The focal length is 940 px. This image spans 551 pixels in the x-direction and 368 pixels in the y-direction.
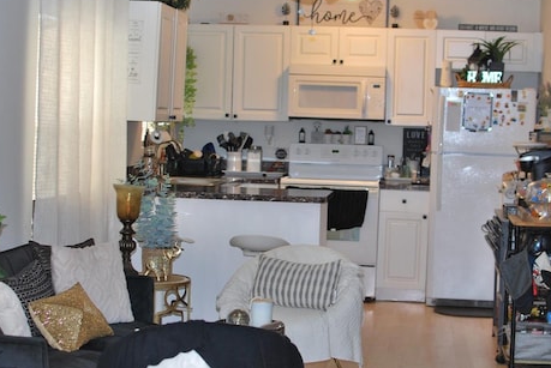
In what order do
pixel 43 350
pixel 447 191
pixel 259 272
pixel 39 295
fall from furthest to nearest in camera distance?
pixel 447 191
pixel 259 272
pixel 39 295
pixel 43 350

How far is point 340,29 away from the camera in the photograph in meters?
7.89

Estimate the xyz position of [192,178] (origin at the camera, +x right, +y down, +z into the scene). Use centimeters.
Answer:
(-69, -5, 782)

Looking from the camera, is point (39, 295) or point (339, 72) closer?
point (39, 295)

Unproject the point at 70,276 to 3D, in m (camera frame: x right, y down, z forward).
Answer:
(-0.98, 0.44, 4.49)

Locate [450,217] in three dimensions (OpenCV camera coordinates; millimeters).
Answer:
(1352, 259, 7289)

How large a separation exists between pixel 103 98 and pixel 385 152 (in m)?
3.06

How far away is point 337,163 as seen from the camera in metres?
8.22

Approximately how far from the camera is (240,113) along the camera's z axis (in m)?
8.05

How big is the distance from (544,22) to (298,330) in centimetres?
419

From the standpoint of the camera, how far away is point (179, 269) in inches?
243

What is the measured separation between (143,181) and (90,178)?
1.62 ft

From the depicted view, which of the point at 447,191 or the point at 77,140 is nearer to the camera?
the point at 77,140

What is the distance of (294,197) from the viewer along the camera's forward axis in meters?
5.92

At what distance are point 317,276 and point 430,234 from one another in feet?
8.61

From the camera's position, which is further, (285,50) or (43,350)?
(285,50)

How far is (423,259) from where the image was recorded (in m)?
7.63

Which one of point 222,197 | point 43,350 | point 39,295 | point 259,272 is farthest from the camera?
point 222,197

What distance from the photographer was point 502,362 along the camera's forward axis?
5820 mm

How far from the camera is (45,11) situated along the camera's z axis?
214 inches

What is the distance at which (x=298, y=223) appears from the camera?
601 cm

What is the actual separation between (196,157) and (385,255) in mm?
1791

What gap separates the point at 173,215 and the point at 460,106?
269 centimetres
